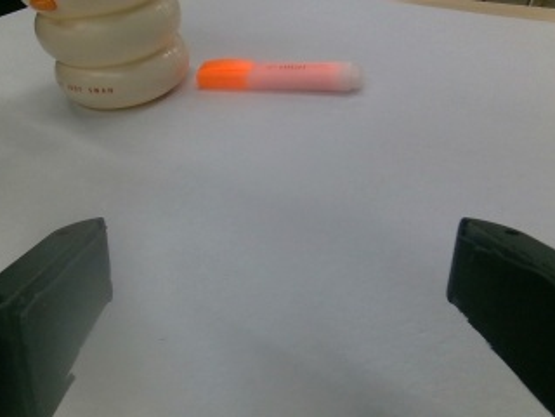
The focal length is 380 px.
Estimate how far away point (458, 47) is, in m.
0.299
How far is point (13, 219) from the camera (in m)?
0.202
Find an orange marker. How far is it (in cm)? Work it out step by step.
Pixel: (276, 73)
Opposite edges: (196, 74), (361, 78)
Size in pixels = sqrt((361 - 196)**2 + (78 - 74)**2) = 165 px
Physical size ~ 11.9 cm
Depth = focal length * physical size / size in pixels = 380 * 11.9 / 165 = 27.4 cm
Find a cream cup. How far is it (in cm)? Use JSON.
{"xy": [113, 52], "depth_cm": 24.3}
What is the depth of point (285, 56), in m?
0.317
